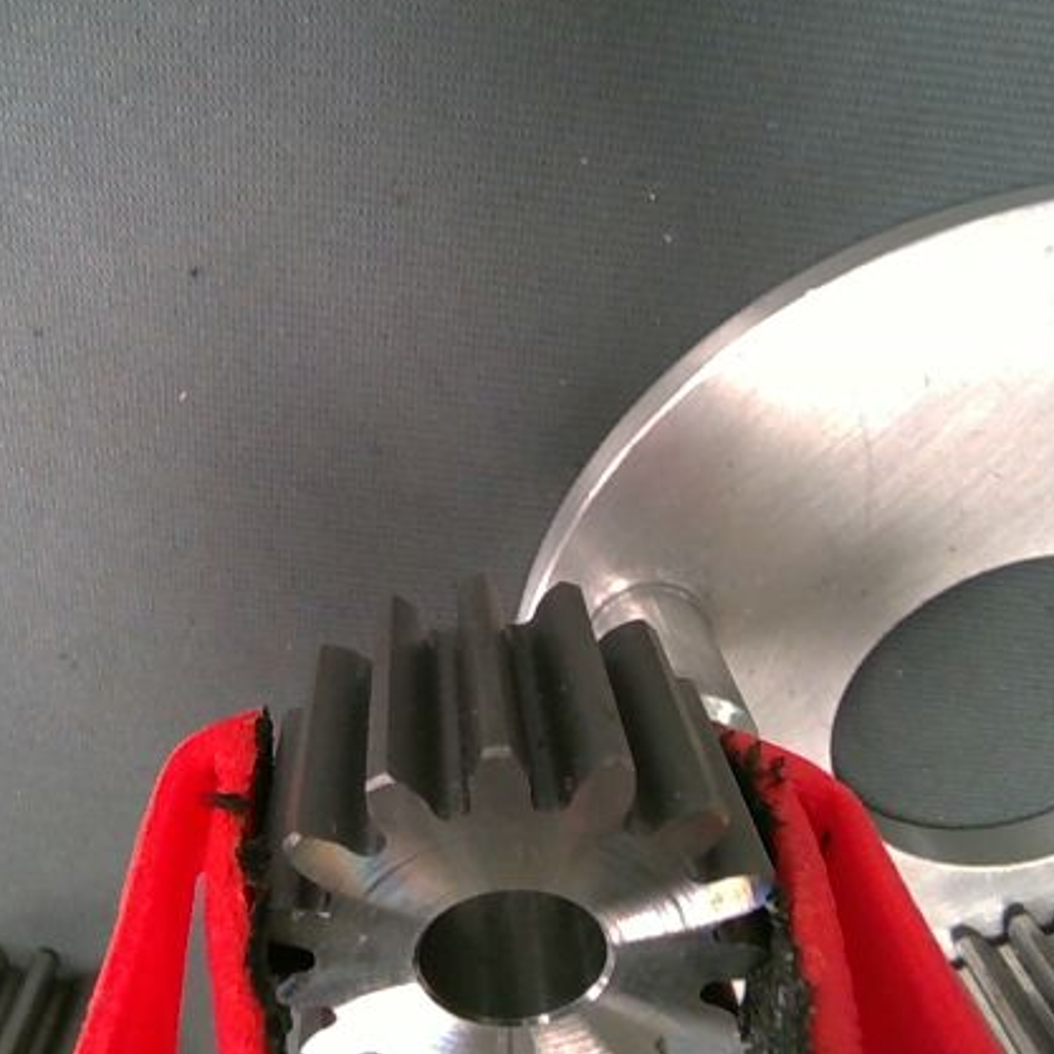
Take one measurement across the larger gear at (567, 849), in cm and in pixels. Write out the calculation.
Actual size ≈ 3.7 cm
Endpoints: (275, 842), (763, 855)
Size in pixels = sqrt((763 - 275)^2 + (855 - 842)^2) = 488 px
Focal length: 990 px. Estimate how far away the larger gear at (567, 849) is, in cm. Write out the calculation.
Distance = focal length * actual size / size in pixels = 990 * 3.7 / 488 = 7.5 cm
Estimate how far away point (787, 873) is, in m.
0.075
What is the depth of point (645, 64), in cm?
10.3
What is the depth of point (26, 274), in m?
0.113
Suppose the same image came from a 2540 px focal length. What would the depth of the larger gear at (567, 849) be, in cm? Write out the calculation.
Distance = focal length * actual size / size in pixels = 2540 * 3.7 / 488 = 19.3 cm
